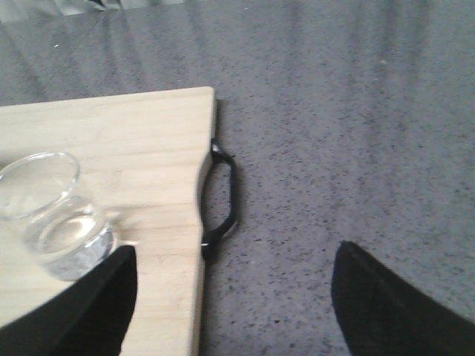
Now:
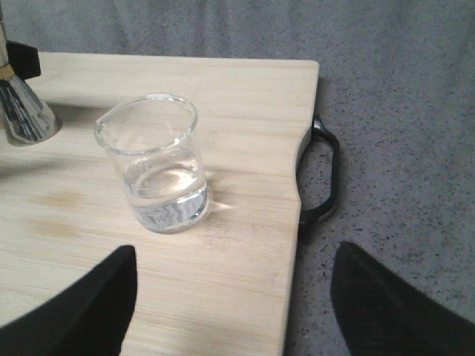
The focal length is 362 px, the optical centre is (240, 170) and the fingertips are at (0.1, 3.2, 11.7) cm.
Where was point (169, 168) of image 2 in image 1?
[70, 217]
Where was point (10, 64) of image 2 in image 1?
out of view
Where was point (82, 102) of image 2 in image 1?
out of view
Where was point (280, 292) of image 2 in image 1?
[185, 315]
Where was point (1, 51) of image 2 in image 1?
out of view
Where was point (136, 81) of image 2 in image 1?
[38, 129]
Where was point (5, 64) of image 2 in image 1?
out of view
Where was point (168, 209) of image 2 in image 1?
[77, 256]
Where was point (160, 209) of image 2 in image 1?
[70, 258]
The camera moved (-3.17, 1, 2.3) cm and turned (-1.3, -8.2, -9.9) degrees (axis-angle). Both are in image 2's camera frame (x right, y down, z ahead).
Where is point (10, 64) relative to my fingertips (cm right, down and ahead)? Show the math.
Same point in image 1: out of view, so can't triangulate
Estimated depth: about 24.4 cm
Right of the camera: about -15.3 cm
Down from the camera: about -7.0 cm
Offset = (right, down, depth) - fingertips = (-15.3, -7.0, 24.4) - (0.1, 3.2, 11.7) = (-15.4, -10.2, 12.7) cm
Is that point where the fingertips would close? no
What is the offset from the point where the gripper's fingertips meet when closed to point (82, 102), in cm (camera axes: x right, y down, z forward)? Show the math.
Same point in image 1: out of view, so can't triangulate
Estimated depth: about 31.4 cm
Right of the camera: about -13.5 cm
Down from the camera: about -5.8 cm
Offset = (right, down, depth) - fingertips = (-13.5, -5.8, 31.4) - (0.1, 3.2, 11.7) = (-13.6, -9.0, 19.7) cm
Is that point where the fingertips would close? no
